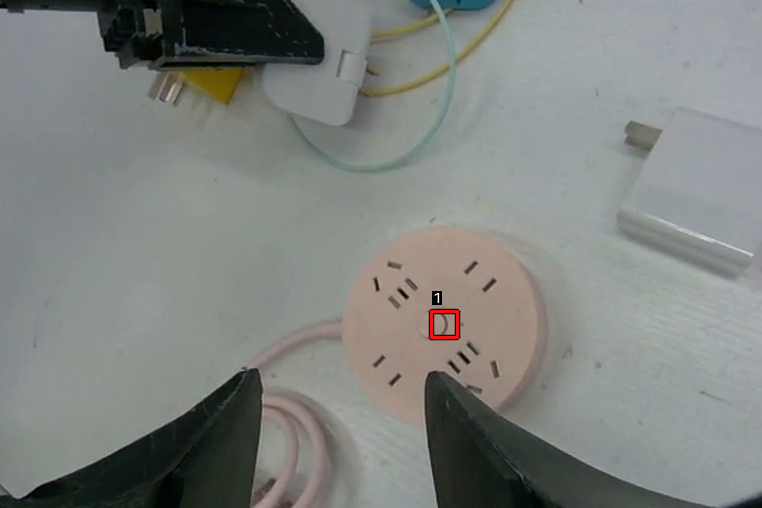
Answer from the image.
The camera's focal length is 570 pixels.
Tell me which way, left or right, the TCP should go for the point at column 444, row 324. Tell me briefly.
For the point at column 444, row 324, it's right.

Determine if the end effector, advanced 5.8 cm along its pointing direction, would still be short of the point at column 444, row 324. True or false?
true

